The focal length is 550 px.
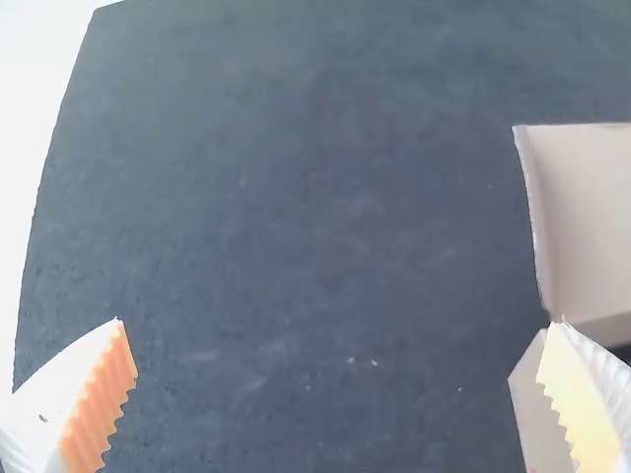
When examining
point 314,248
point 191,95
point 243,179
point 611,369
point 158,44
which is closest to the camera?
point 611,369

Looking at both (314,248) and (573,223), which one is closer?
(573,223)

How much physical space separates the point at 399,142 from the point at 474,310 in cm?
17.9

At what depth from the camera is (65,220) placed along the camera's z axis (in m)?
0.46

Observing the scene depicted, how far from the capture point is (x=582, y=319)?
0.28 metres

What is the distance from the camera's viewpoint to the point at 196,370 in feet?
1.23

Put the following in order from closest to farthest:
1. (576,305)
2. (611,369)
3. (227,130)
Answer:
(611,369), (576,305), (227,130)

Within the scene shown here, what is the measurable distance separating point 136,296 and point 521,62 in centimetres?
47.3

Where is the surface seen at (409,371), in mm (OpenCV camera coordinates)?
(49, 87, 371)

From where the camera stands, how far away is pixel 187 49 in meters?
0.60

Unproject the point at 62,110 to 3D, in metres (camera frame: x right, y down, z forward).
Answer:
(-0.332, -0.163, 0.553)

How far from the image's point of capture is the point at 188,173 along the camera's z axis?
48.1 cm

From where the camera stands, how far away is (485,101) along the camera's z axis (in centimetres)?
52.2

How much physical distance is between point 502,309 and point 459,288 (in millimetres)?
37

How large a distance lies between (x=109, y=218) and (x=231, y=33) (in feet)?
0.95

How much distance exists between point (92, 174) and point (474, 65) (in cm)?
42.2

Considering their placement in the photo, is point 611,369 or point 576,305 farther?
point 576,305

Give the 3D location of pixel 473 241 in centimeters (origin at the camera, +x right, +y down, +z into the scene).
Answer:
(10.7, -0.4, 42.8)

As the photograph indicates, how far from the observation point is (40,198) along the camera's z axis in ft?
1.56

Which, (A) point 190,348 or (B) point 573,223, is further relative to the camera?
(A) point 190,348

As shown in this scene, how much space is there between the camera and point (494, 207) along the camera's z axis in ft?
1.47

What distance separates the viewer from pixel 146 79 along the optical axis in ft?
1.87

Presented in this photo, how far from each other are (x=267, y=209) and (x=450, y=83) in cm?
24.0
